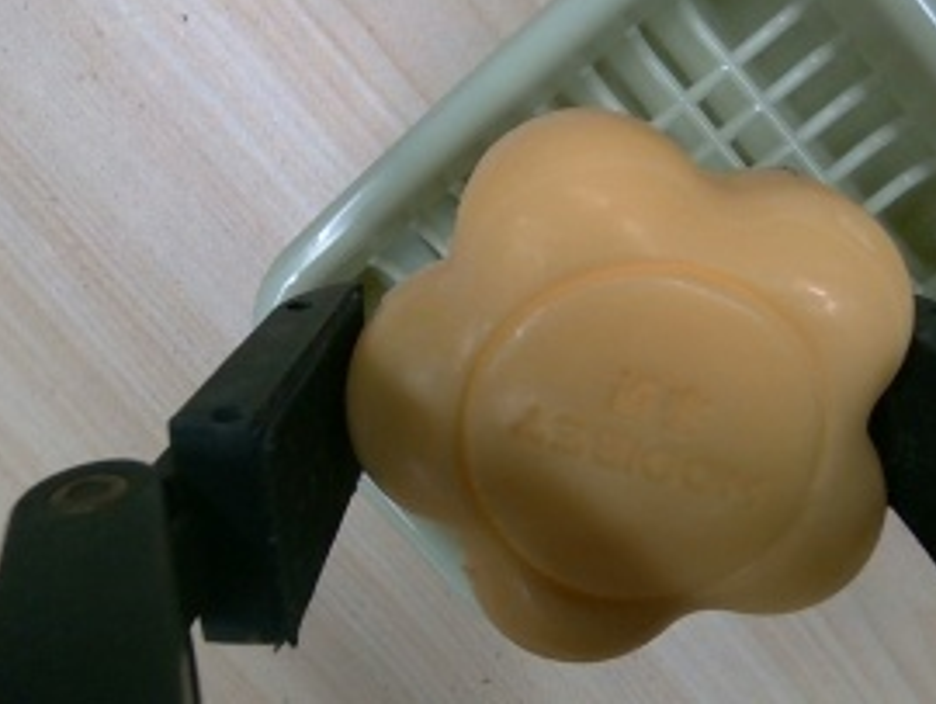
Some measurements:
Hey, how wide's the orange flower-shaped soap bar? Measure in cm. 5.8 centimetres.
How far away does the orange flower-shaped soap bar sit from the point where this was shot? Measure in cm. 7.3 centimetres.
